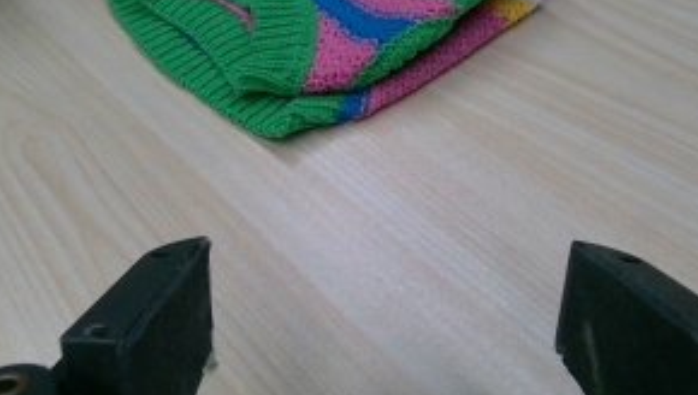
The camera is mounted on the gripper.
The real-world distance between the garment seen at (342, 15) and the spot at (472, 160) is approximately 7.3 centimeters.
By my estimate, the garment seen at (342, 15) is 19.5 centimeters from the camera.
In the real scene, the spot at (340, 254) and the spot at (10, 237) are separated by 10.7 centimeters, point to point.
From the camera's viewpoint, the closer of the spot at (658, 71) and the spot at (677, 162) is the spot at (677, 162).
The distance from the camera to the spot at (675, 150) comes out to 16.5 centimeters.
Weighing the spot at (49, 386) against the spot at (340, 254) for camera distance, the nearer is the spot at (49, 386).
